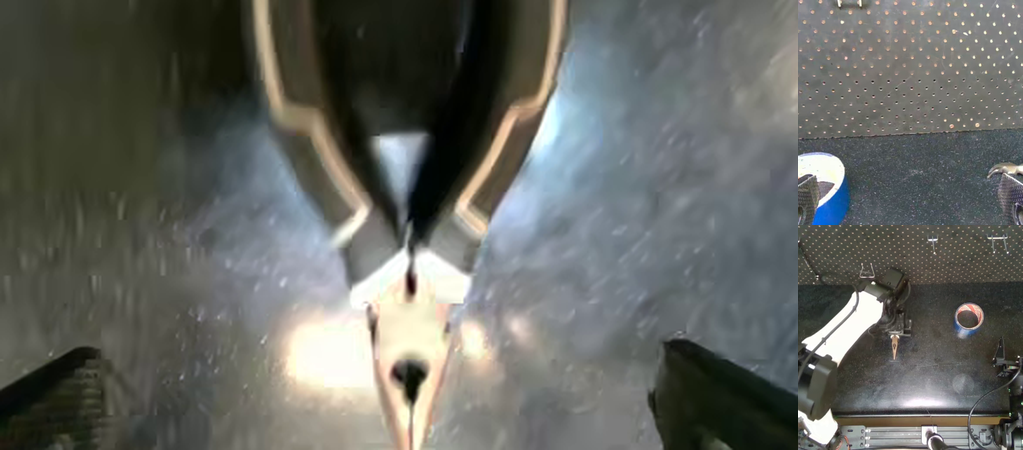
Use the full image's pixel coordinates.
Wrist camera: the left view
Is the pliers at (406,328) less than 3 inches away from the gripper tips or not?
Yes.

